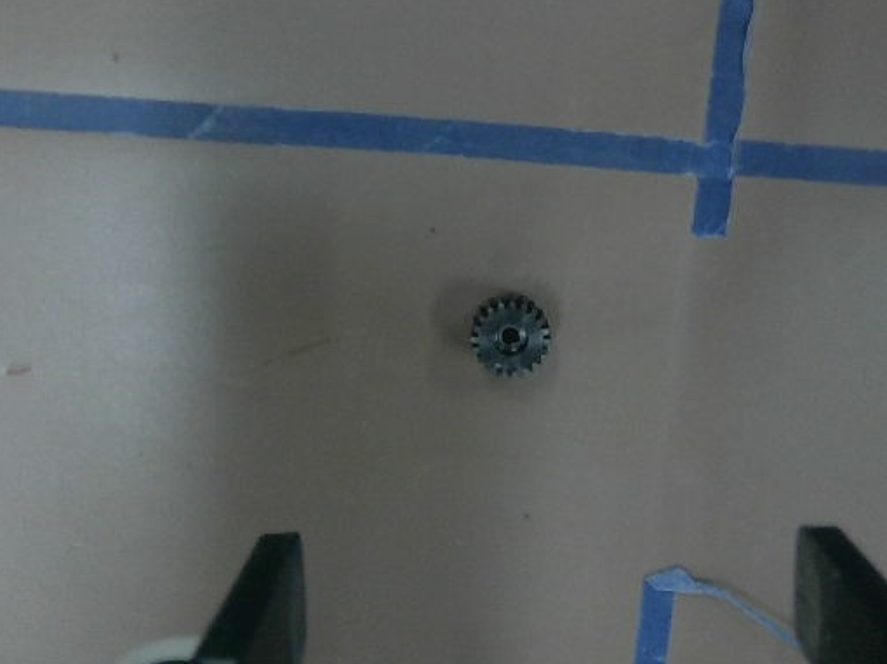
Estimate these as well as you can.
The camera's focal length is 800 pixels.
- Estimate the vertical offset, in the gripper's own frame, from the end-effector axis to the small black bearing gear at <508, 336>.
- 2.8cm up
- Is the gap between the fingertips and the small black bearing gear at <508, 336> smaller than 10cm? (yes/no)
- Yes
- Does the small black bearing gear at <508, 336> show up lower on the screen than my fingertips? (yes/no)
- No
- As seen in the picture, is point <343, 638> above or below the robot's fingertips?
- Below
